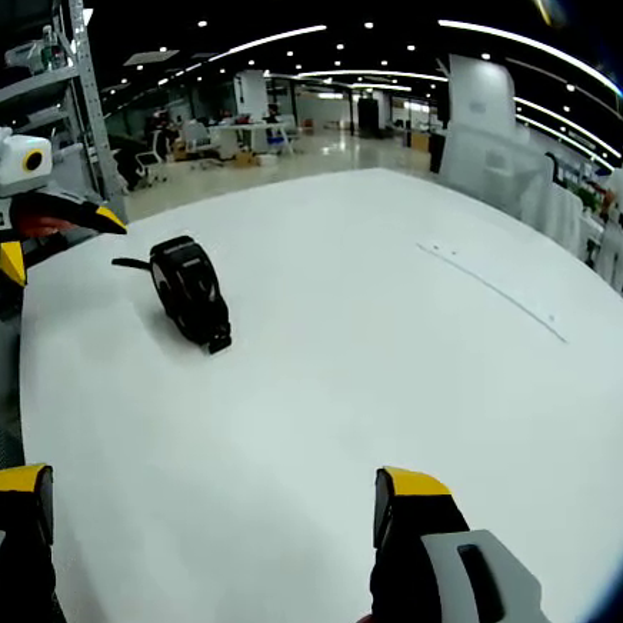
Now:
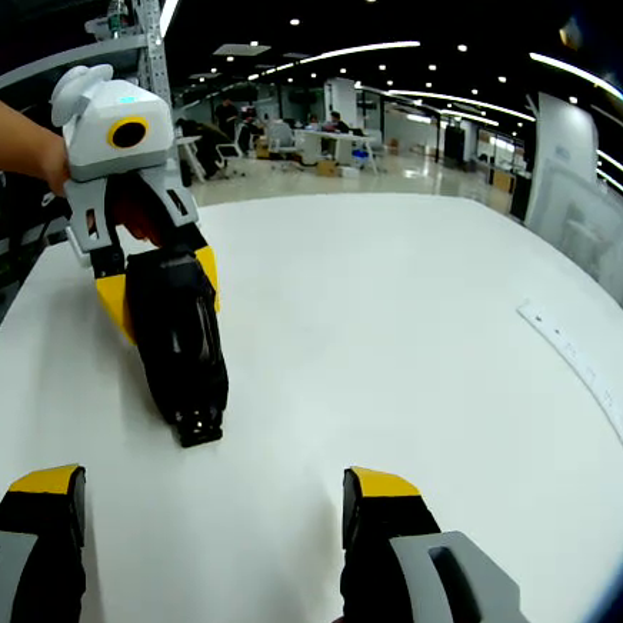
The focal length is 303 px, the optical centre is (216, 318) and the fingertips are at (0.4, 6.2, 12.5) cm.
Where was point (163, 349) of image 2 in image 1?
[183, 298]
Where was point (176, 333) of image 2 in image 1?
[187, 286]
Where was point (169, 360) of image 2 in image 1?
[188, 305]
